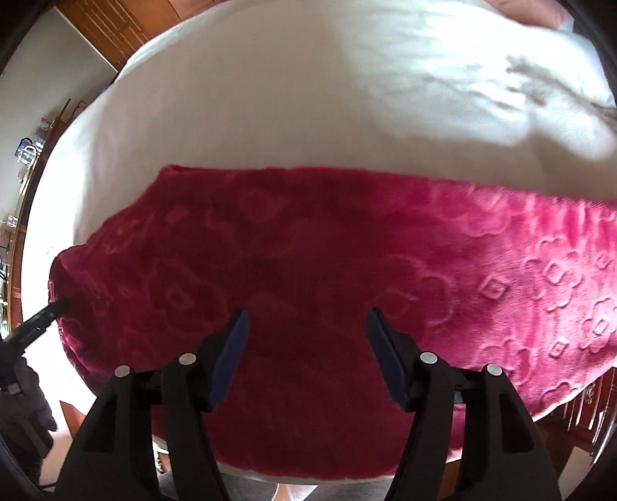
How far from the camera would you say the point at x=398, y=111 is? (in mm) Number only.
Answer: 214
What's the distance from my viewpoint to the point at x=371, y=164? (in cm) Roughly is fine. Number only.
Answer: 21
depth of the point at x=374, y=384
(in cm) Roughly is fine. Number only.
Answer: 14
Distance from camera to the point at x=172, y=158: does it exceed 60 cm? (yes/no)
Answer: no
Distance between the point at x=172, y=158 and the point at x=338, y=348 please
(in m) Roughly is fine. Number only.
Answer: 0.29
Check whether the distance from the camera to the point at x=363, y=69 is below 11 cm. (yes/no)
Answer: no
